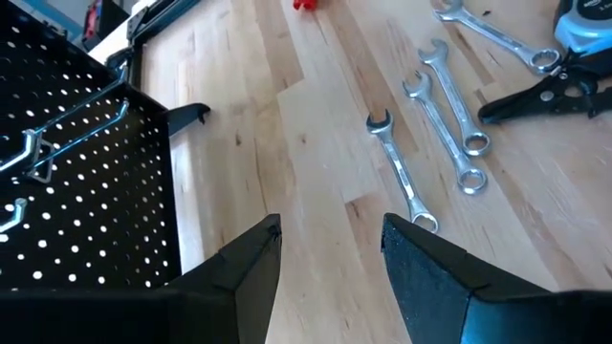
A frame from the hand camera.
Measured against the tape measure near 583,18 and the wrench near 470,175, the gripper tips sit closer to the wrench.
